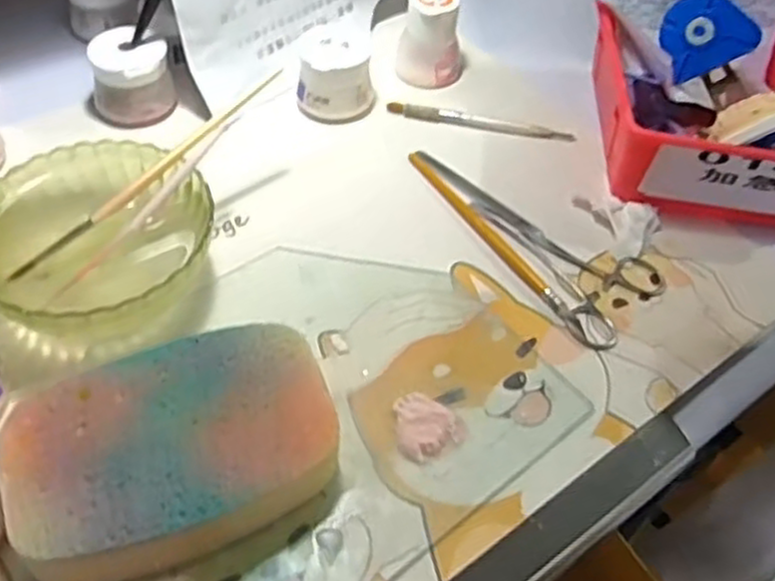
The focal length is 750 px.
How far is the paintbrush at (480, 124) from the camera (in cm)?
53.3
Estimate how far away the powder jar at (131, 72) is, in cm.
51.4
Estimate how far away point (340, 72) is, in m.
0.51
